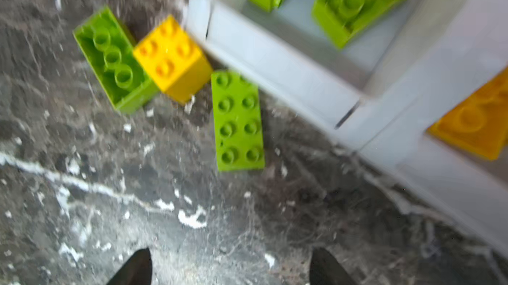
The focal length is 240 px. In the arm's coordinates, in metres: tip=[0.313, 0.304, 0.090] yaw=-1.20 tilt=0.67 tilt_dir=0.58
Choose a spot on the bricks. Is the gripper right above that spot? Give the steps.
Bricks: pixel (172, 58)
Spot straight below the gripper: (243, 222)
Error right in the image ≈ -0.037 m
Error up in the image ≈ 0.094 m
Image right, in the arm's axes = (cos(yaw), sin(yaw)) = (cos(-1.20), sin(-1.20)) = (0.362, -0.932)
Image up, in the arm's axes = (-sin(yaw), cos(yaw)) = (0.932, 0.362)
Move = error right × image right + error up × image up = -0.037 × (0.362, -0.932) + 0.094 × (0.932, 0.362) = (0.074, 0.069) m
Target = tip + move = (0.313, 0.304) + (0.074, 0.069) = (0.387, 0.373) m
Distance to move = √(0.074² + 0.069²) = 0.101 m
Lined up (within 0.02 m)? 0.101 ≥ 0.02, so no
